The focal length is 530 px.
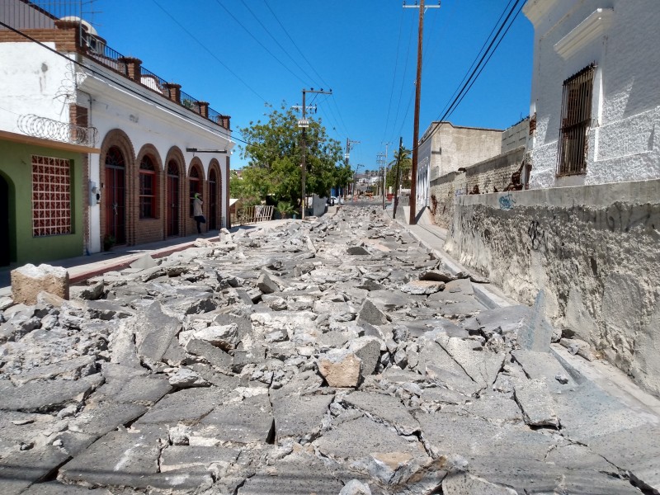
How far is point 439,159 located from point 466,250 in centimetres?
2055

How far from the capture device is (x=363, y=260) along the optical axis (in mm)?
14094

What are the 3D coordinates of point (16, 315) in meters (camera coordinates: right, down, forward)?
(-3.79, 0.82, 6.40)

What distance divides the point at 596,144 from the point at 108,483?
28.6 feet

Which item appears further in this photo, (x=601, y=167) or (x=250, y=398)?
(x=601, y=167)

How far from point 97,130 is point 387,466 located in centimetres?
1277

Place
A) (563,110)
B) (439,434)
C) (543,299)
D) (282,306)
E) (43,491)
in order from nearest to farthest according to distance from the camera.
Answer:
(43,491)
(439,434)
(543,299)
(282,306)
(563,110)

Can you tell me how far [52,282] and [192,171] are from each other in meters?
15.0

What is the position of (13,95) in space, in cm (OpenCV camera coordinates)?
(-753, -362, 1260)

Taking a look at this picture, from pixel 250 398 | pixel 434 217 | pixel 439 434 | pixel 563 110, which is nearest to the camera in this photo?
pixel 439 434

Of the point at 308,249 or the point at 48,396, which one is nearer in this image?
the point at 48,396

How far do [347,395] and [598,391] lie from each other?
201 cm

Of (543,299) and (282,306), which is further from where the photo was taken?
(282,306)

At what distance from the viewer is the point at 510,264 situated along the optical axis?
8484 mm

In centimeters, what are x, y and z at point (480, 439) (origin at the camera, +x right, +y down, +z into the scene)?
(107, 137, 378)

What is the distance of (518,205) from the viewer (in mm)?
8203

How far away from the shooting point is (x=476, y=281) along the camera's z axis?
9.59 meters

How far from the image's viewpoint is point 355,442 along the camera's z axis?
12.0 ft

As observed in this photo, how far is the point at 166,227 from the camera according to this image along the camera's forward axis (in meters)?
18.9

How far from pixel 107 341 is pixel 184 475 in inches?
111

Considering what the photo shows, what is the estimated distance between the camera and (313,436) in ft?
12.4

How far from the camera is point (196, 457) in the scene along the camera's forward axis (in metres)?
3.49

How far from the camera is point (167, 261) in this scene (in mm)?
12594
